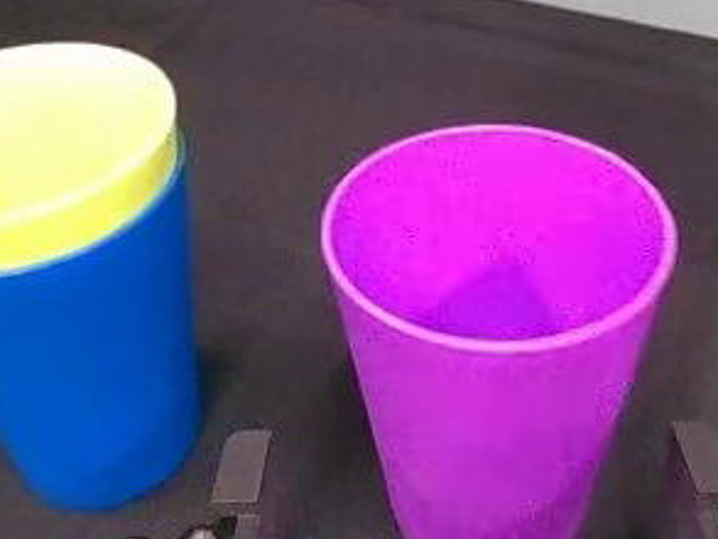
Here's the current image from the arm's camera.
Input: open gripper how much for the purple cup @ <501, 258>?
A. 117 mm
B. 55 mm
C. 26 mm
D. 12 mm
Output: B. 55 mm
